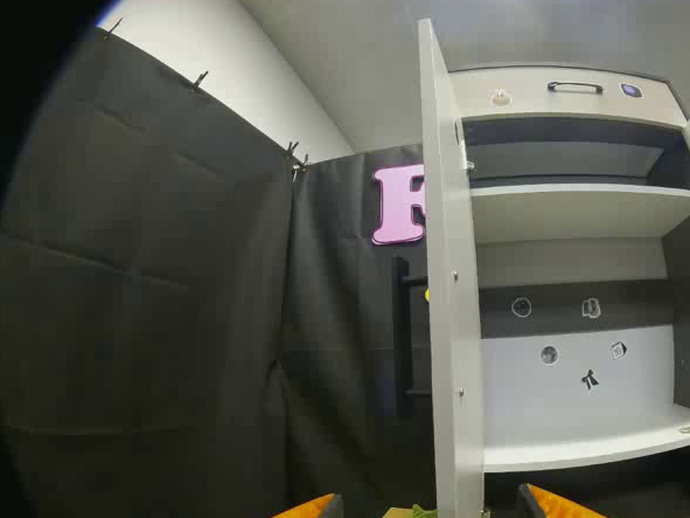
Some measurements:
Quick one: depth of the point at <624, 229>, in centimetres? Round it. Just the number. 59
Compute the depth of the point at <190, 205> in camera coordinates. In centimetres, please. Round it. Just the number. 109
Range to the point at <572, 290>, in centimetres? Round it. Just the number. 66
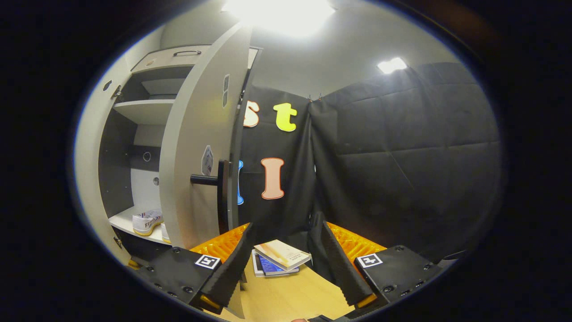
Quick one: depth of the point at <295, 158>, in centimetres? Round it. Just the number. 109
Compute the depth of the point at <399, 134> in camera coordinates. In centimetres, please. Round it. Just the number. 52
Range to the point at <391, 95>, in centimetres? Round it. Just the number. 55
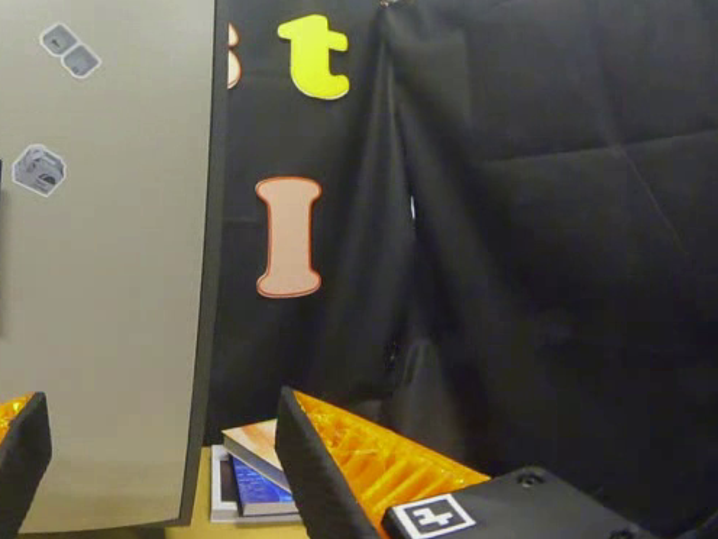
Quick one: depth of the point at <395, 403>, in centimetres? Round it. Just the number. 120
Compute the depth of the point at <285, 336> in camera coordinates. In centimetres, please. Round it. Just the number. 114
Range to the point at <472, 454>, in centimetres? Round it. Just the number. 93
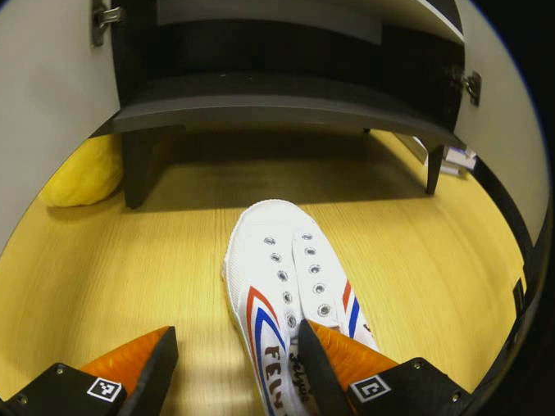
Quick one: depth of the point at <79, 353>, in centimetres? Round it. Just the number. 12
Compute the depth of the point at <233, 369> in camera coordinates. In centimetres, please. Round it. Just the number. 14
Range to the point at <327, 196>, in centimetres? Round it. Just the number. 30
